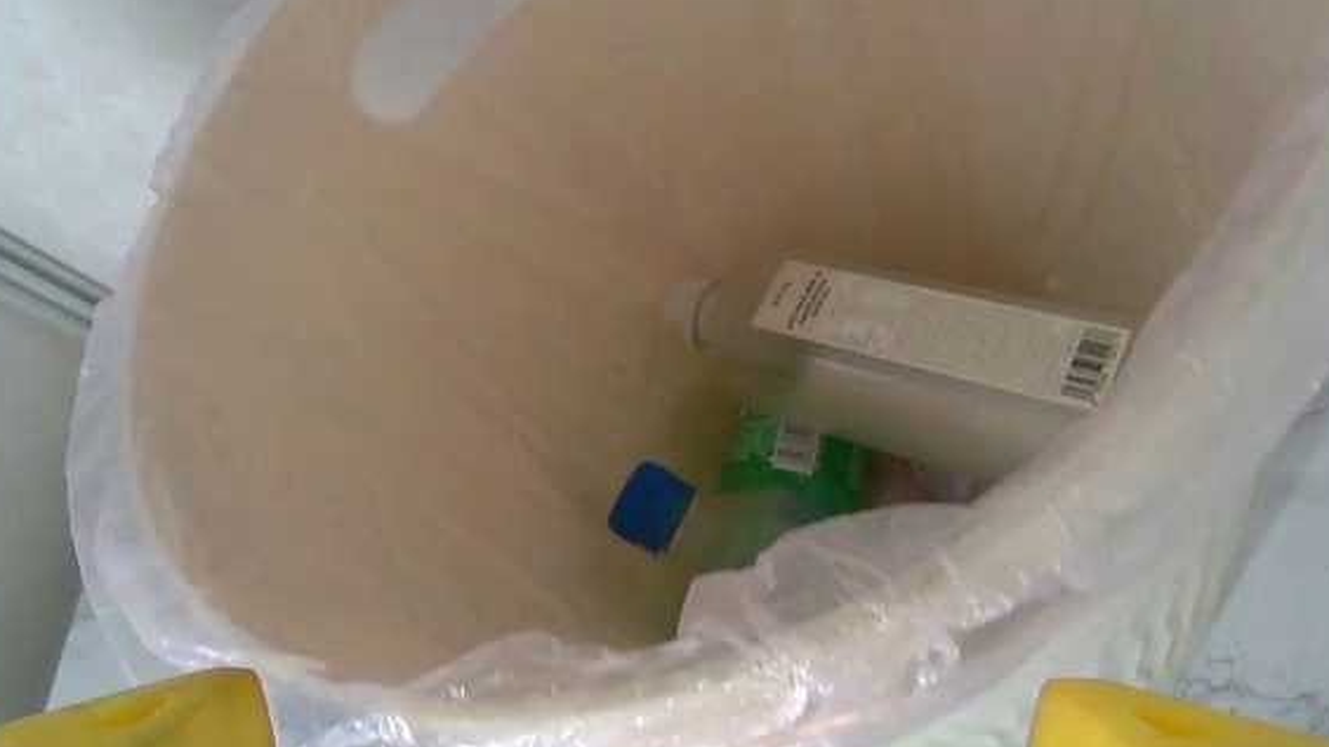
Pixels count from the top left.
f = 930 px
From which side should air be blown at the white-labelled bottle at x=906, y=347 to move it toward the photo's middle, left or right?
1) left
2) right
2) right

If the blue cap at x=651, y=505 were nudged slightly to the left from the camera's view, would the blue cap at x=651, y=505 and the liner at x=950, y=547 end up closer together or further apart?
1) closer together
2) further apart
2) further apart

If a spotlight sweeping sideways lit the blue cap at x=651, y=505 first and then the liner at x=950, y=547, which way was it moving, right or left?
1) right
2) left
1) right

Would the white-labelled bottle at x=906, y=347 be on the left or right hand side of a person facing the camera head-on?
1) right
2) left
2) left

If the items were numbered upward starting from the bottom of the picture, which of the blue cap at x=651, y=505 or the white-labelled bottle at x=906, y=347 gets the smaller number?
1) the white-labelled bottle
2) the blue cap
2) the blue cap

